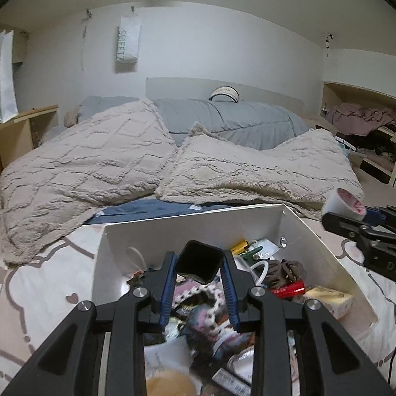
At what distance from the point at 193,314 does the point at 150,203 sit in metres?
0.343

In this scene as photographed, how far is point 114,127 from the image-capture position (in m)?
0.551

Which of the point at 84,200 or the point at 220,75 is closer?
the point at 84,200

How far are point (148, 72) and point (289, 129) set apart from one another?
0.832 metres

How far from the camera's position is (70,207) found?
14.55 inches

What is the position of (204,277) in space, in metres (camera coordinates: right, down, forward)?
(0.005, 0.050, 0.112)

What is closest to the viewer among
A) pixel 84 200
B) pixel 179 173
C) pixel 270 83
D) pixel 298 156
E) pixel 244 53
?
pixel 84 200

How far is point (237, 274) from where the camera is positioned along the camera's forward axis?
0.091 metres

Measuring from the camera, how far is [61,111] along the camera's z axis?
0.816 metres

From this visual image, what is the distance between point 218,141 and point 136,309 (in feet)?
2.316

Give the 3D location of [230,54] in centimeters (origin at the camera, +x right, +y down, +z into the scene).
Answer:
(20.0, -90.6, 90.7)

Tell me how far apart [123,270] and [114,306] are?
252 mm

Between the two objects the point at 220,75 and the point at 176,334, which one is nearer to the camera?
the point at 176,334

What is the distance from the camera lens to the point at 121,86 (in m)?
0.868

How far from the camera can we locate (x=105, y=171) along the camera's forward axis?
1.562ft

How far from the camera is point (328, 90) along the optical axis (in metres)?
1.130

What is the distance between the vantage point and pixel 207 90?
1004 millimetres

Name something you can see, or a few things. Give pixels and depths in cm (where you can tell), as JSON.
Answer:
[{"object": "black square case", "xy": [198, 260], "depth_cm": 11.3}, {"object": "white box", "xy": [193, 222], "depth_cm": 28.0}, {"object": "brown cloth", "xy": [287, 269], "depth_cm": 22.8}, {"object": "red battery", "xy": [288, 289], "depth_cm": 19.6}, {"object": "tape", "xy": [343, 202]}]
